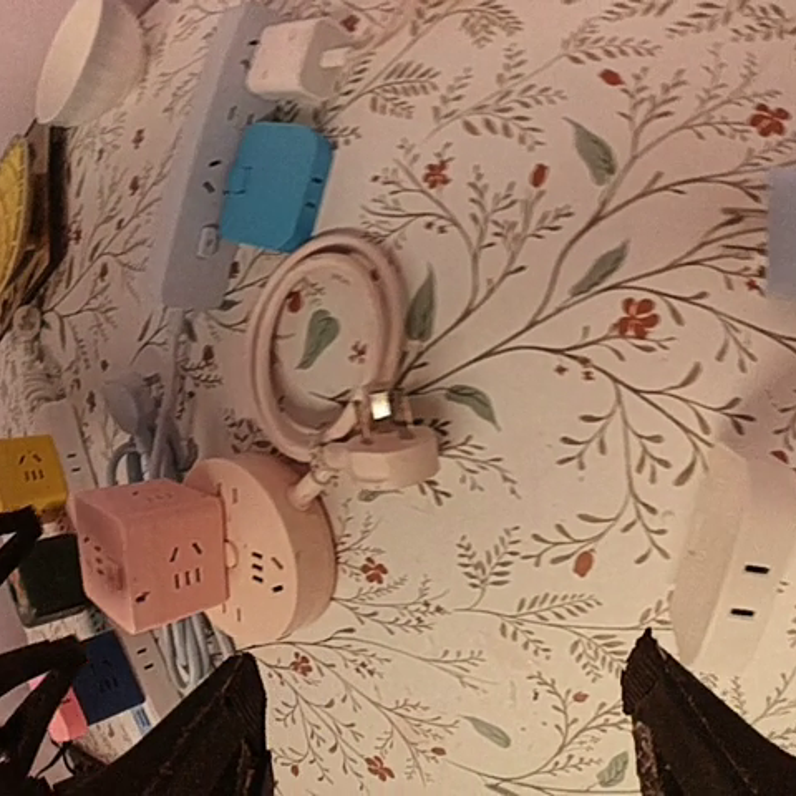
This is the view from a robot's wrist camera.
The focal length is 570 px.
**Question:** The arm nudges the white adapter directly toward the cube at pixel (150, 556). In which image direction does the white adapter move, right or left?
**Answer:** left

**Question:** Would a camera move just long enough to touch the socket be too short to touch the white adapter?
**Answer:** no

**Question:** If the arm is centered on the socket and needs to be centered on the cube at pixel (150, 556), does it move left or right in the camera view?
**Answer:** left

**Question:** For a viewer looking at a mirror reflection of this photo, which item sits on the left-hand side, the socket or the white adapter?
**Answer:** the white adapter

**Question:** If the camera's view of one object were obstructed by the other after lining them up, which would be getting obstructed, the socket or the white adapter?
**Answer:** the socket

